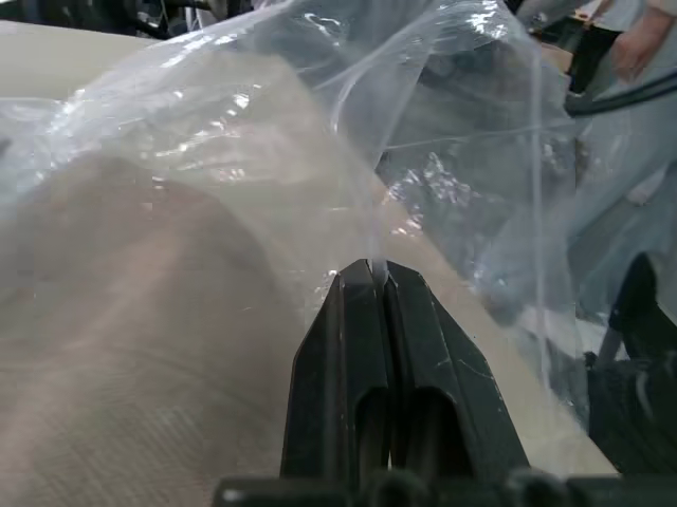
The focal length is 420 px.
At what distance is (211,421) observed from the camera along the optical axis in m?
0.085

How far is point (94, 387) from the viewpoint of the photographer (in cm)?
8.4

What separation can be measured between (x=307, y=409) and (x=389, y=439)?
0.052 ft

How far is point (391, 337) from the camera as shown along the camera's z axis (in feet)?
0.231

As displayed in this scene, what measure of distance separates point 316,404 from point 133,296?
0.067 metres

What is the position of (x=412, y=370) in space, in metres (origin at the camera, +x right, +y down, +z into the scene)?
(0.011, 0.017, 0.063)

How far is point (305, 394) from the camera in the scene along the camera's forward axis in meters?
0.061

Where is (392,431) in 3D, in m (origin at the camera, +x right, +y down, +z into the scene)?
(0.009, 0.028, 0.065)

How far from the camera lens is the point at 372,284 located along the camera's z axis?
81 millimetres

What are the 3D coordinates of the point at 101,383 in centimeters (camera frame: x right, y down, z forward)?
(-4.8, 2.6, 8.4)

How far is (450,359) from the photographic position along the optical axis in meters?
0.065

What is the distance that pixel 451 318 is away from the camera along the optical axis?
72mm

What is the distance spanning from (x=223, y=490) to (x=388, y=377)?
2.8 cm

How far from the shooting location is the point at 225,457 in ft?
0.271

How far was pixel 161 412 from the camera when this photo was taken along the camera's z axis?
0.085m

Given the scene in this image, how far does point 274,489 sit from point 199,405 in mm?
43
